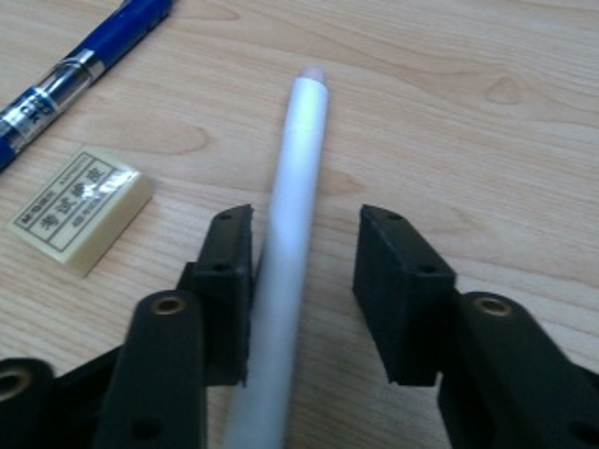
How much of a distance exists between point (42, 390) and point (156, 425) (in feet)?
0.058

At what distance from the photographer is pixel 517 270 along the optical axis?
11.7 cm

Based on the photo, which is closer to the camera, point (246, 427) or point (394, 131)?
point (246, 427)

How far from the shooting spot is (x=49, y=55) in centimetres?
14.7

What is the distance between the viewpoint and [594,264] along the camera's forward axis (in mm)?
120

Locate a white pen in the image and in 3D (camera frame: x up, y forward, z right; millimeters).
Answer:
(291,214), at (3, 110, -3)

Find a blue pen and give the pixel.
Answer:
(10, 122)

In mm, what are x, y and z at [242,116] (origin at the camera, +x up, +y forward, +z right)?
(37, 138, -20)

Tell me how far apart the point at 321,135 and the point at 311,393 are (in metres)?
0.074

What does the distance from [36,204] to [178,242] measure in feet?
0.127

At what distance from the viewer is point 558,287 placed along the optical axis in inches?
4.56

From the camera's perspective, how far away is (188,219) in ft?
0.386

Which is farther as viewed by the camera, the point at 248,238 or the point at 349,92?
the point at 349,92

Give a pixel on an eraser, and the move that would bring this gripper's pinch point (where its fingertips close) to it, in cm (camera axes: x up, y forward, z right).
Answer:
[81, 208], offset (1.1, -1.0, -5.7)

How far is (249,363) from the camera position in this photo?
92 mm

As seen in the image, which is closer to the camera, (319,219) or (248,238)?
(248,238)

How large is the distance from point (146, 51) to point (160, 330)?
128 mm

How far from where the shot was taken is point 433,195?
0.127 metres

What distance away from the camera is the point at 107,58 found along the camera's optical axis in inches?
5.51

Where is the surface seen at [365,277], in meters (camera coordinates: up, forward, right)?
(-0.012, 0.090, 0.014)
